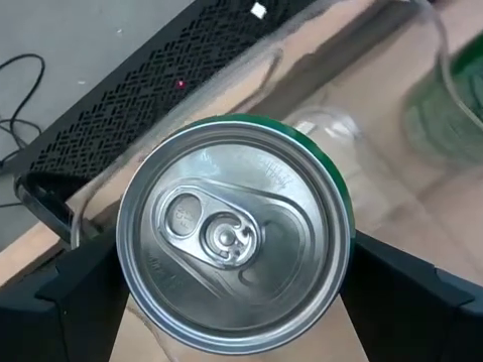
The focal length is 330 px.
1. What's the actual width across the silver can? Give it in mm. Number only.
57
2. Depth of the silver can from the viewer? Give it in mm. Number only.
77
